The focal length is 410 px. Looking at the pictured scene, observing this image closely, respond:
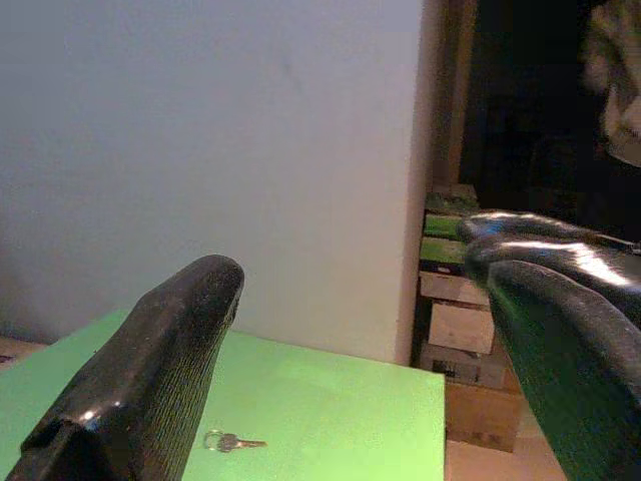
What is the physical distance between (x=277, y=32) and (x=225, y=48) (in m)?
0.07

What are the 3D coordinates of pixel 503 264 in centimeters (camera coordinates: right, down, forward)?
(4.3, 0.5, 9.8)

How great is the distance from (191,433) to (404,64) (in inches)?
19.73

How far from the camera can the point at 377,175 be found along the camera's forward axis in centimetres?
53.4

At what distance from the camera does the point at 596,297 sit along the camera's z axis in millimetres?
75

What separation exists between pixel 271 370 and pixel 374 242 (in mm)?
231

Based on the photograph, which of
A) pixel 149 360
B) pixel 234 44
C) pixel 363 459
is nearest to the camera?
pixel 149 360

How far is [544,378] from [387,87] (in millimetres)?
479

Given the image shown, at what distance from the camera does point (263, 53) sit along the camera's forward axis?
0.53 m

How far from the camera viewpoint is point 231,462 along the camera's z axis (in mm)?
426

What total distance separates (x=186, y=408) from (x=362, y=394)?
0.50 metres

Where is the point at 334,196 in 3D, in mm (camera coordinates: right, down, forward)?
(12, -63, 556)

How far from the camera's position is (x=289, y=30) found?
512 millimetres

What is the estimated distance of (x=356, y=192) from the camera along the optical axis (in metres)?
0.55

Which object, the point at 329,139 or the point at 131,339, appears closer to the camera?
the point at 131,339

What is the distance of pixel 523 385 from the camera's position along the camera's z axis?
0.09 meters

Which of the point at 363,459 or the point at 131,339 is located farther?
the point at 363,459

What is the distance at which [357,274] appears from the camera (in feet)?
1.90

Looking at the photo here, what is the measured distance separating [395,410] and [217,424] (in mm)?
218

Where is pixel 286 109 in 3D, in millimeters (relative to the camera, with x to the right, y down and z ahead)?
(-51, -177, 540)

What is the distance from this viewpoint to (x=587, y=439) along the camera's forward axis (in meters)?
0.07

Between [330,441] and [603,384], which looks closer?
[603,384]

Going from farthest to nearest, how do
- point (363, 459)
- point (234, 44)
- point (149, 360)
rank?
point (234, 44) → point (363, 459) → point (149, 360)
